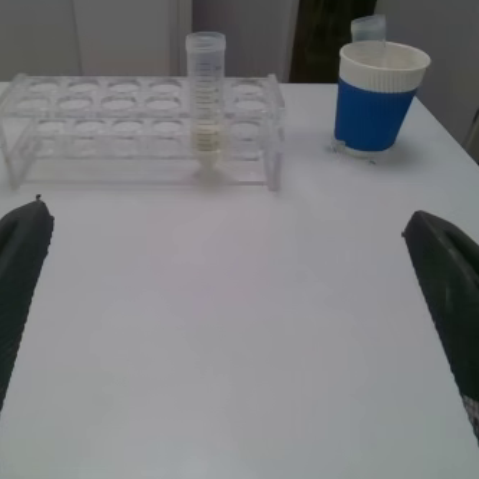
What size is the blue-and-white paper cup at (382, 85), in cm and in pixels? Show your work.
True size ≈ 10.2 cm
Endpoints: (378, 152), (385, 42)
Size in pixels = √((385 - 378)² + (152 - 42)²) = 110 px
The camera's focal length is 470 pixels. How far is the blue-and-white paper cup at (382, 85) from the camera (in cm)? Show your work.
Depth = focal length × true size / size in pixels = 470 × 10.2 / 110 = 43.6 cm
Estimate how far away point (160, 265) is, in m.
0.338
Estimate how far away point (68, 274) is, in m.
0.332
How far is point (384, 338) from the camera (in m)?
0.288
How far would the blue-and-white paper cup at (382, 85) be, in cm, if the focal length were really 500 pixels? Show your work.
Depth = focal length × true size / size in pixels = 500 × 10.2 / 110 = 46.4 cm
